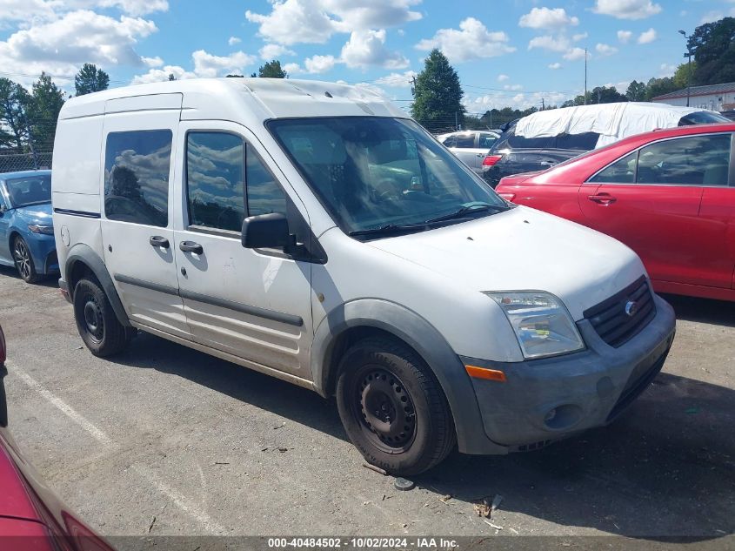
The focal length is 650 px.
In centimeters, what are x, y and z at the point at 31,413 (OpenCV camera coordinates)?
(-241, 99, 465)

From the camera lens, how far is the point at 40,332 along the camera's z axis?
6.72m

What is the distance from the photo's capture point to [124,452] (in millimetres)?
3998

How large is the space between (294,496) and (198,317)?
1566 millimetres

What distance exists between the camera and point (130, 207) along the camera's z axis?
487cm

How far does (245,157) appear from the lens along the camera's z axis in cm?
396

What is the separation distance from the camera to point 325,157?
389 cm

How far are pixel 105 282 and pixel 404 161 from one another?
2.66 metres

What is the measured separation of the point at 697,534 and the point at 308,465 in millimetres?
1980

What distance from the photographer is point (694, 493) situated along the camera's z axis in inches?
124

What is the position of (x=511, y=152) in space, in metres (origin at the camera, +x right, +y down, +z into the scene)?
(2.63, -2.24, 11.81)

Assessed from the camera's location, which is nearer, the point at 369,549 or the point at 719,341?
the point at 369,549

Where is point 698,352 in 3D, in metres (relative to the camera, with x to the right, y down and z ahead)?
(2.51, 0.59, 4.90)

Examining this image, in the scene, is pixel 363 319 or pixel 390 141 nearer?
pixel 363 319

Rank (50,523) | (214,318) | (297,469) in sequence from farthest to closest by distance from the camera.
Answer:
1. (214,318)
2. (297,469)
3. (50,523)

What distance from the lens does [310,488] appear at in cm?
346

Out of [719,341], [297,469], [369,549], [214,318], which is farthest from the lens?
[719,341]

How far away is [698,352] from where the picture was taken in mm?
4914

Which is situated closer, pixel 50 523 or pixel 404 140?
pixel 50 523

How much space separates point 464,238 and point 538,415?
1.06 metres

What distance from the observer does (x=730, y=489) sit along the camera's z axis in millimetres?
3180

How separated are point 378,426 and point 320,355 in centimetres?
51

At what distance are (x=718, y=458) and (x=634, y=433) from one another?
0.45m
